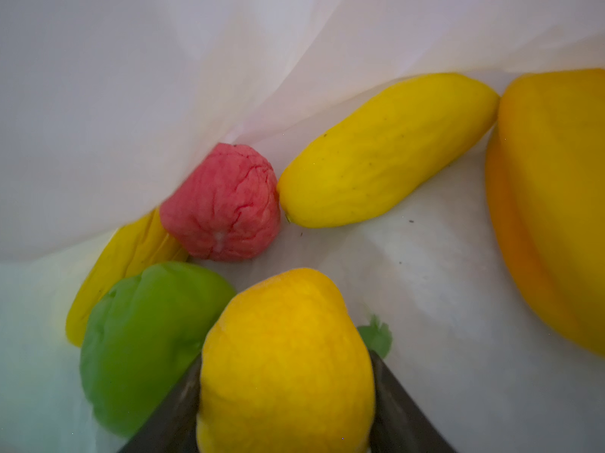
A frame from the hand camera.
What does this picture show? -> A close-up of a dark gripper at a yellow lumpy object, with other yellow, red and green fruit- or vegetable-like objects lying on a pale surface.
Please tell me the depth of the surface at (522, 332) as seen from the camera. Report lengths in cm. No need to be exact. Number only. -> 11
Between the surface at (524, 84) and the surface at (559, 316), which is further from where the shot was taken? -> surface at (524, 84)
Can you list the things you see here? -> Yellow, red and green fruit- or vegetable-like objects, dark gripper fingers
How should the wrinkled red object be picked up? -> Grip it gently around its sides, since its surface looks creased and could be delicate.
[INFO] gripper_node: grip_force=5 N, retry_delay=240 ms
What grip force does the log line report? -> The log line reports a grip force of 5 N.
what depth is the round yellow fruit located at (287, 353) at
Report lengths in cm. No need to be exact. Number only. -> 7
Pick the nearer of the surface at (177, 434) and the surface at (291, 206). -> surface at (177, 434)
